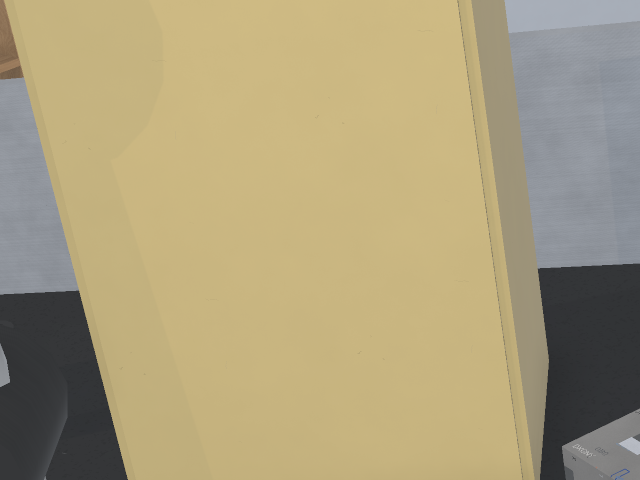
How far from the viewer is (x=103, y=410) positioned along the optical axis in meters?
1.19

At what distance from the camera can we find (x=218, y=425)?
99.5 centimetres

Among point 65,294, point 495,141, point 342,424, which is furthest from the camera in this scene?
point 65,294

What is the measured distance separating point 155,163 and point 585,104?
738 millimetres

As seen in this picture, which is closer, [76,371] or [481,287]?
[481,287]

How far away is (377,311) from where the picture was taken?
93.9 cm

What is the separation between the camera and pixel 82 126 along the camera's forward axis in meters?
0.92

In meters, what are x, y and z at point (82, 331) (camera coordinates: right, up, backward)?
(-0.205, -0.079, -1.329)

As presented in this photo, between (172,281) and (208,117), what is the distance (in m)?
0.11

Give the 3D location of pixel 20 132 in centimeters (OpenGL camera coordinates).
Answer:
(-33.6, 12.0, -172.3)

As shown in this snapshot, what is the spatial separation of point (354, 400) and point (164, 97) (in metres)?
0.23

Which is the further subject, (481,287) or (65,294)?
(65,294)

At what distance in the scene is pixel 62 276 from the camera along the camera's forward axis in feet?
5.89

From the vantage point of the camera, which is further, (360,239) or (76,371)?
(76,371)

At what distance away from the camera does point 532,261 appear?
1.08 metres

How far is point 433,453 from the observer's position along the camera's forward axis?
3.201ft

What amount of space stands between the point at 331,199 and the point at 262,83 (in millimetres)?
81

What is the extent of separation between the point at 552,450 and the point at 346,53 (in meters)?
0.33

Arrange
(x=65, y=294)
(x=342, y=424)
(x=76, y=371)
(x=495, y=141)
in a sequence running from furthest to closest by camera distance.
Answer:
(x=65, y=294), (x=76, y=371), (x=342, y=424), (x=495, y=141)

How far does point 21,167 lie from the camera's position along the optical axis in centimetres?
174.3

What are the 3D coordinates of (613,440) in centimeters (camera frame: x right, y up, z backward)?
(17.1, -11.7, -89.8)

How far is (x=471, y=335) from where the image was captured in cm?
93.5

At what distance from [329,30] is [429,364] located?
0.722ft
